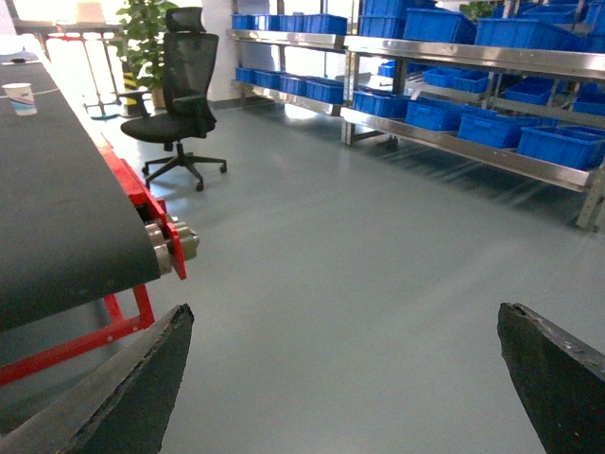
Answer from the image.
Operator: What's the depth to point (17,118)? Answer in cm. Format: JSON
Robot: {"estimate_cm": 113.4}
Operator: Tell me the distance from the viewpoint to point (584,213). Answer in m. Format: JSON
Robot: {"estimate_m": 2.143}
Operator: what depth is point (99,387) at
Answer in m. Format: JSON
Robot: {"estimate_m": 0.070}
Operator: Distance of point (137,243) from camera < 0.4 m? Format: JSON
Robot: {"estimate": false}
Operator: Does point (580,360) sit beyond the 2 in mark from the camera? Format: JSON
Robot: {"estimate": true}
